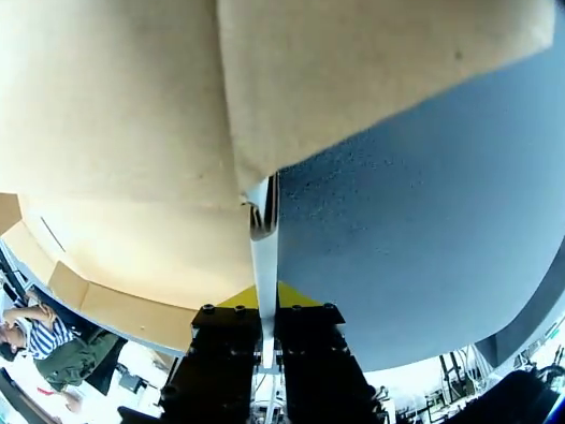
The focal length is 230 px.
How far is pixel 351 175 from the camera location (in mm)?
116

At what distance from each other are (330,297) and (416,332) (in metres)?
0.126

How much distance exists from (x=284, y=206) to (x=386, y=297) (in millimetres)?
113

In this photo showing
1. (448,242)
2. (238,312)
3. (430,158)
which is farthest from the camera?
(448,242)

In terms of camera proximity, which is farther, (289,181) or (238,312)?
(289,181)

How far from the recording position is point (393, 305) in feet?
0.532

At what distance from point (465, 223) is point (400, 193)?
68 millimetres

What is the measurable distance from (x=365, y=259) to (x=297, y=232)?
51 mm

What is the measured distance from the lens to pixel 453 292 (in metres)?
0.156

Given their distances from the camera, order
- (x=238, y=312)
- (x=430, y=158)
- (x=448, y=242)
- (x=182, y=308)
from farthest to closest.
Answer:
(x=182, y=308) > (x=448, y=242) > (x=430, y=158) > (x=238, y=312)

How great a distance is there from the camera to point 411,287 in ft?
0.499

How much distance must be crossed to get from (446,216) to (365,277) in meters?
0.071

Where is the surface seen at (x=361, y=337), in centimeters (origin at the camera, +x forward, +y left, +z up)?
(18.5, -7.8, -12.2)

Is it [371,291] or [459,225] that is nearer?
[459,225]

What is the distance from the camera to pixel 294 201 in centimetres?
12.5

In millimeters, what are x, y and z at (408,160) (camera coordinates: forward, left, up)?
(110, -70, 28)

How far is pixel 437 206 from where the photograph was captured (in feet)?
0.395

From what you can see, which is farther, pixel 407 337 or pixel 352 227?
pixel 407 337

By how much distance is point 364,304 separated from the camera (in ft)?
0.530

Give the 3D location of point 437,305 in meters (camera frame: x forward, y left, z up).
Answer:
(0.163, -0.148, -0.089)

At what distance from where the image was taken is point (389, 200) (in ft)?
0.397

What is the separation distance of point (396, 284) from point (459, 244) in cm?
5.9

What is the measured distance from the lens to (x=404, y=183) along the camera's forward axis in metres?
0.116
